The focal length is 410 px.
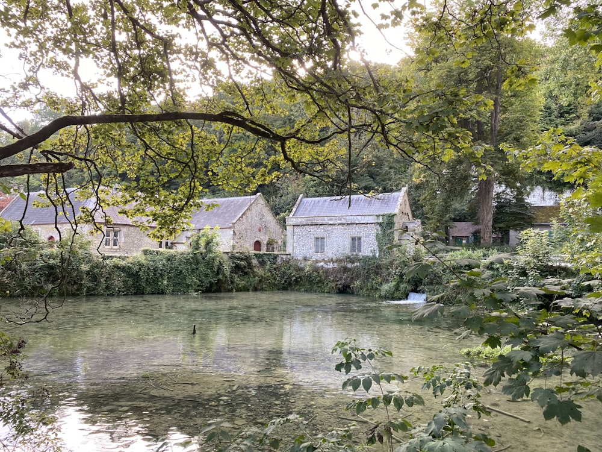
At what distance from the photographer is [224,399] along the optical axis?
18.9ft

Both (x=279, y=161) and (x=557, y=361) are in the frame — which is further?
(x=279, y=161)

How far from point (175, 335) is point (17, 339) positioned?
6.47 meters

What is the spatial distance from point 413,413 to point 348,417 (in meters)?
0.86

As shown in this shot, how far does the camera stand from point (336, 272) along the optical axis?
87.6 ft

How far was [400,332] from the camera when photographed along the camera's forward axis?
1160 centimetres

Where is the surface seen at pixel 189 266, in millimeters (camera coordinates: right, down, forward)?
(-6428, 2304, 23812)

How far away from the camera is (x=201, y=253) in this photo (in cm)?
2433

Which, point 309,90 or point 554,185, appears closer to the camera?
point 309,90

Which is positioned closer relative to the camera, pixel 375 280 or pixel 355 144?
pixel 355 144

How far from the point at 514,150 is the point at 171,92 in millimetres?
4033

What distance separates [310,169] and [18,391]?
5.16 meters

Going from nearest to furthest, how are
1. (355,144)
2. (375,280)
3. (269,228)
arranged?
(355,144)
(375,280)
(269,228)

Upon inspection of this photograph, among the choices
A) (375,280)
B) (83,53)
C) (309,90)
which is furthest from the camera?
(375,280)

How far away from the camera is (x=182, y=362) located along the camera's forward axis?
789cm

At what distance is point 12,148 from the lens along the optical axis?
9.41ft

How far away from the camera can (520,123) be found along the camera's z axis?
910 inches

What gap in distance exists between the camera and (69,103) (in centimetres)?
603

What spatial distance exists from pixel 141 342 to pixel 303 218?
20696mm

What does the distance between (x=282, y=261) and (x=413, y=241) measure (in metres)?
26.0

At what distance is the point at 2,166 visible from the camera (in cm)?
295

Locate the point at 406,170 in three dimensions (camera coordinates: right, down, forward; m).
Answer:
(9.51, -5.01, 37.25)

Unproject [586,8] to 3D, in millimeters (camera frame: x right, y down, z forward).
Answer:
(1688, -1285, 2449)
